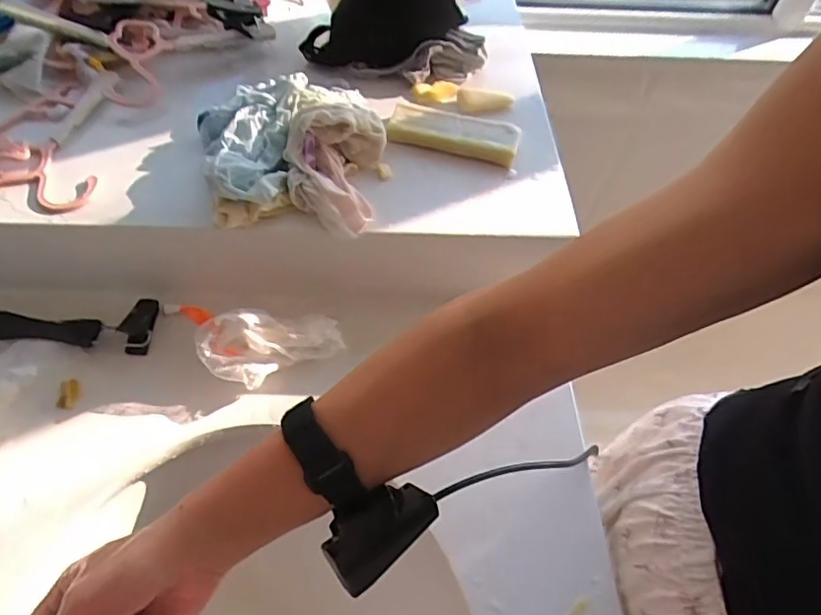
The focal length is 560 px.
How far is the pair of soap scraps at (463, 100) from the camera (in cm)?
61.7
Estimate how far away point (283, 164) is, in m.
0.499
